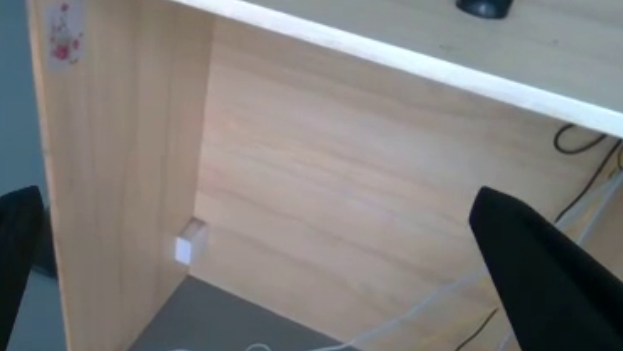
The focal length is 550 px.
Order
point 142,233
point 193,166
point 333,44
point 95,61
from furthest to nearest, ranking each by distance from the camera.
point 193,166
point 142,233
point 95,61
point 333,44

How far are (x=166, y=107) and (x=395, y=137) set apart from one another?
41.1 cm

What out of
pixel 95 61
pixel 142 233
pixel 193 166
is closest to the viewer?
pixel 95 61

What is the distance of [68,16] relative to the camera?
0.62 metres

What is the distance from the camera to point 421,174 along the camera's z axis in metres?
1.07

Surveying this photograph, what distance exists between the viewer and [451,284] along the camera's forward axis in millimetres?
1187

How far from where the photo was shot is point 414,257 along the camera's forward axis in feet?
3.85

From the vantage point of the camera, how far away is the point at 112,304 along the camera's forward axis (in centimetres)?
104.0

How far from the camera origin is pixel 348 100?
3.376 ft

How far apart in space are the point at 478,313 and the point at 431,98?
492 mm

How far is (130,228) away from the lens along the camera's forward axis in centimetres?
98.9

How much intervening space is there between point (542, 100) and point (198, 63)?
0.68m

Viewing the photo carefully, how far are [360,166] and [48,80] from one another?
61.9 cm

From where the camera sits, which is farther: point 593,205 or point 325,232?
point 325,232

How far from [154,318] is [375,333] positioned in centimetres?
53.0

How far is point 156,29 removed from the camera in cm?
82.5

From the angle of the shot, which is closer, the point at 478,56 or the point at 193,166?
the point at 478,56

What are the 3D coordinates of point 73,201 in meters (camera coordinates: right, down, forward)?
(-0.346, 0.037, 0.775)

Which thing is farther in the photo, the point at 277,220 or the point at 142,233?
the point at 277,220

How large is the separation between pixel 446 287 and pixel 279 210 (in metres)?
0.38

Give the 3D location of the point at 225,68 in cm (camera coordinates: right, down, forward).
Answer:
(-16.1, -19.9, 105.3)

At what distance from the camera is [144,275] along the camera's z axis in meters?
1.14

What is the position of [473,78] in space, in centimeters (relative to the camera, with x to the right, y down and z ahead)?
(12.1, -7.2, 45.5)
